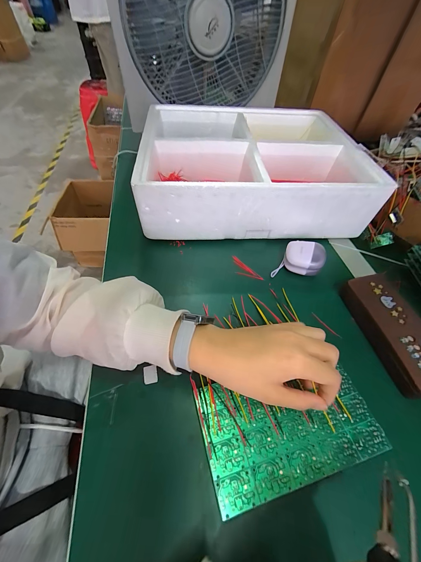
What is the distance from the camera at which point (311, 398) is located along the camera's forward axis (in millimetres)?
207

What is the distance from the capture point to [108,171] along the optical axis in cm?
120.1

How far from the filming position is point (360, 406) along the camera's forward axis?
23.7 centimetres

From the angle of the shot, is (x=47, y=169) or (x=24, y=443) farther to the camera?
(x=47, y=169)

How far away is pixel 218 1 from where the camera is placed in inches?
16.95

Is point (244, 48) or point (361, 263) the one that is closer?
point (361, 263)

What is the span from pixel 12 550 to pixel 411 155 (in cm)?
78.0

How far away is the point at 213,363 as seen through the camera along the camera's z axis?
0.657ft

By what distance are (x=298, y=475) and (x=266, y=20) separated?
0.79 meters

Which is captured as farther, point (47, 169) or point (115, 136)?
point (47, 169)

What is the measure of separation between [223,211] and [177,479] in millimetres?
329

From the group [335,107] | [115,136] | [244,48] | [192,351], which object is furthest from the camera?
[115,136]

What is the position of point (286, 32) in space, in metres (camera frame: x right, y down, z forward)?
(0.180, -0.590, 0.531)

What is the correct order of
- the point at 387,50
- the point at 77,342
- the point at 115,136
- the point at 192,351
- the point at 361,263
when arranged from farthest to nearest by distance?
the point at 115,136 > the point at 387,50 > the point at 361,263 > the point at 77,342 > the point at 192,351

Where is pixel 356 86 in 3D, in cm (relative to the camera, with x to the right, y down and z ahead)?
(39.1, -51.9, 59.6)

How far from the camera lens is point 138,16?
431mm

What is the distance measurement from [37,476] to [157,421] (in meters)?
0.20

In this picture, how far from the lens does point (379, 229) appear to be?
0.42 metres

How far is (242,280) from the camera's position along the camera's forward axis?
14.60 inches

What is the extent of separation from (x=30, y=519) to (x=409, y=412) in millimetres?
471

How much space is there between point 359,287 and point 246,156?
29.4cm

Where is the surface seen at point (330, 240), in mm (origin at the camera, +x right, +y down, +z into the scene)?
(221, -74, 409)

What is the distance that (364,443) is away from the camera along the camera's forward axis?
218mm
